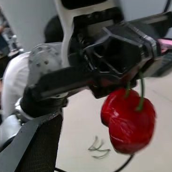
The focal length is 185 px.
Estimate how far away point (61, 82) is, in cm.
13.0
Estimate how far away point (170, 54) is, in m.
0.708
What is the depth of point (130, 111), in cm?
9.5
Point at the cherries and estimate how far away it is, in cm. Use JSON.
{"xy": [128, 116], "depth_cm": 9.4}
